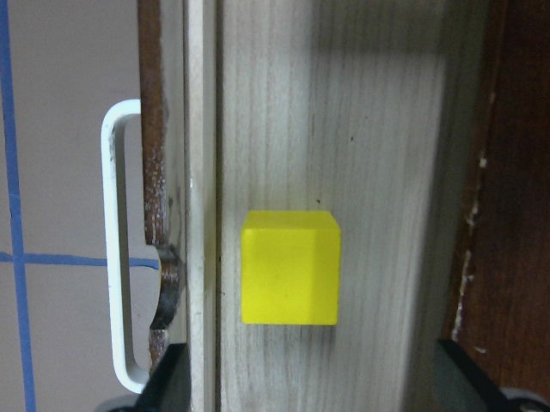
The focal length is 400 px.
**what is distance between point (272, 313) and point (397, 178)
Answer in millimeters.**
Around 108 mm.

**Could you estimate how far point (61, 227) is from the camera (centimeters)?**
Around 36.5 cm.

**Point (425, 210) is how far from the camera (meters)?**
Around 0.239 m.

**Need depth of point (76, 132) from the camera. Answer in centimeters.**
Around 35.0 cm.

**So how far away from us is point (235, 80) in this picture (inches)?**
Around 8.8 in.

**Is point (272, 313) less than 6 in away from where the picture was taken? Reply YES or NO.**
NO.

